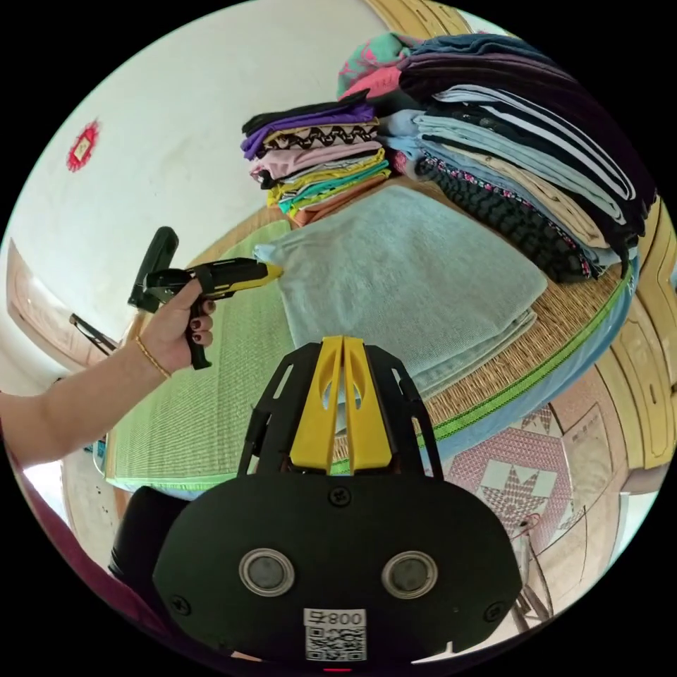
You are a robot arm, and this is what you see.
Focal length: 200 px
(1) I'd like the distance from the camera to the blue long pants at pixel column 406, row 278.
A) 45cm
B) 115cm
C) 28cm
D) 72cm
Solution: C
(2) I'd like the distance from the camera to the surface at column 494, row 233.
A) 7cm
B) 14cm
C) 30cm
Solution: C
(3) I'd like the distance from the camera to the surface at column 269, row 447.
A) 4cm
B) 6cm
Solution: B
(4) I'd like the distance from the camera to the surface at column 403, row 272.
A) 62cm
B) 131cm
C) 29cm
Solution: C
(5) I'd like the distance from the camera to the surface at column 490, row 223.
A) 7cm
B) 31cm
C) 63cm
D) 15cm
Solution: B
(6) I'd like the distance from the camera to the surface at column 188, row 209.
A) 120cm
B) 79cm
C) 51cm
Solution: B
